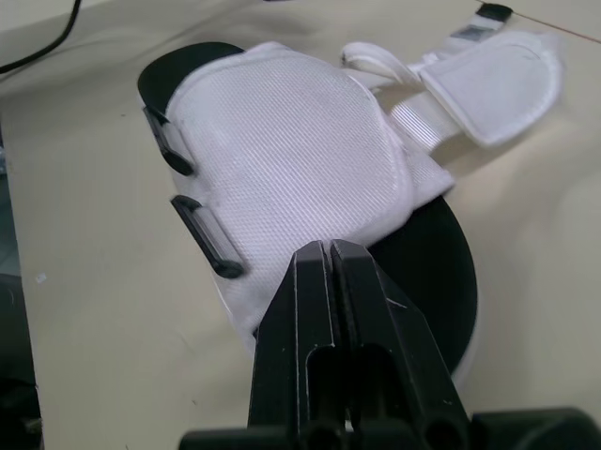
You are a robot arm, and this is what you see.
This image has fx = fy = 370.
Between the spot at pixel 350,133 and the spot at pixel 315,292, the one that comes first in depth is the spot at pixel 315,292.
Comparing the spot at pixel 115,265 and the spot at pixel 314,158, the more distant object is the spot at pixel 115,265.
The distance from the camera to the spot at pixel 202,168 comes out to 5.0 in.
